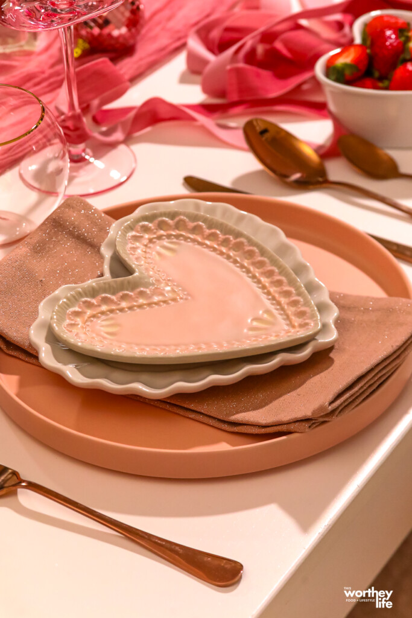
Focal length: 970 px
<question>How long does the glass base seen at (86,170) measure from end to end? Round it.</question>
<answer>8 cm</answer>
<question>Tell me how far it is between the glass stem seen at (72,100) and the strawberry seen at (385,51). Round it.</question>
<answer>22 cm</answer>
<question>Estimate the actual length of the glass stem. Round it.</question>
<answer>9 cm</answer>
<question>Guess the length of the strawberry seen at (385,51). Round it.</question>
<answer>3 cm</answer>
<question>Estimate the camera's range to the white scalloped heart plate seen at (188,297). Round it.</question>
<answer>49 cm</answer>
